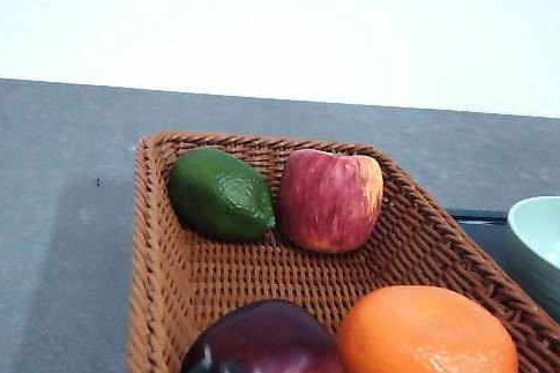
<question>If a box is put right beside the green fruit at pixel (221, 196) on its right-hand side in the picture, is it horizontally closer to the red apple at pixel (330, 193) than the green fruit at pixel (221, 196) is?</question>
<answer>yes</answer>
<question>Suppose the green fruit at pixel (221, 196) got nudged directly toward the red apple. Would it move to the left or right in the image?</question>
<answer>right</answer>
